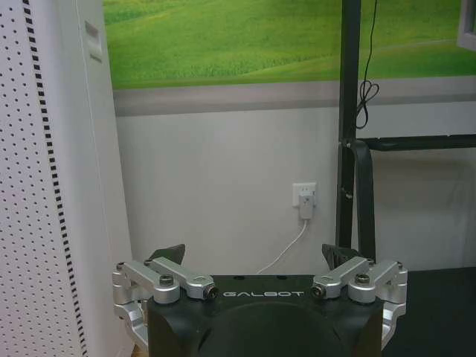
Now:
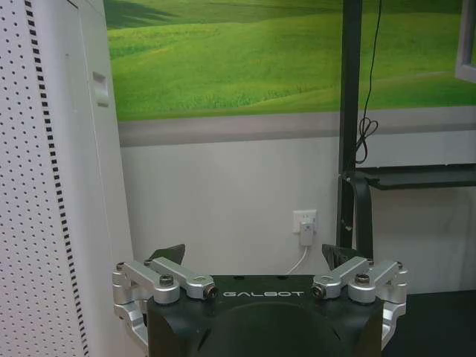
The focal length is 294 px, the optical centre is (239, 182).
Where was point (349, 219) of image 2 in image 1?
[350, 187]
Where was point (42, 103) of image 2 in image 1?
[30, 39]
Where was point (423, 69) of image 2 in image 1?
[425, 37]
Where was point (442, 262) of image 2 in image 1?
[444, 237]
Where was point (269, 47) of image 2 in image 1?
[268, 13]
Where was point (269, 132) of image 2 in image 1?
[268, 102]
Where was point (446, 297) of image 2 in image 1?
[448, 272]
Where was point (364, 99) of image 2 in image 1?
[364, 66]
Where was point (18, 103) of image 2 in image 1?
[4, 37]
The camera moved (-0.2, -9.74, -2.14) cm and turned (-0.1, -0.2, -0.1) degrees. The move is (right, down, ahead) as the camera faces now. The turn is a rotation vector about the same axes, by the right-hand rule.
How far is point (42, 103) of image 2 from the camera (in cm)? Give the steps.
Match in image 1: (30, 39)
Lens distortion: small
Corrected for the turn = (30, 39) rotated by (0.1, 0.2, 0.1) degrees = (32, 38)
Disparity in y = 38 - 103 = -65 px
Pixels from centre = 38 - 182 = -144 px
Depth = (focal length · move down - pixels from centre · move ahead) / disparity = (294 · (-9.74) - (-144) · (-2.14)) / (-65) = (-2863.56 - 308.16) / (-65) = -3171.72 / (-65) = 48.8 cm
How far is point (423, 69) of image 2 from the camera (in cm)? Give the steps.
Match in image 1: (425, 37)
Lens distortion: small
Corrected for the turn = (425, 37) rotated by (0.1, 0.2, 0.1) degrees = (427, 36)
Disparity in y = 36 - 69 = -33 px
Pixels from centre = 36 - 182 = -146 px
Depth = (focal length · move down - pixels from centre · move ahead) / disparity = (294 · (-9.74) - (-146) · (-2.14)) / (-33) = (-2863.56 - 312.44) / (-33) = -3176 / (-33) = 96.2 cm
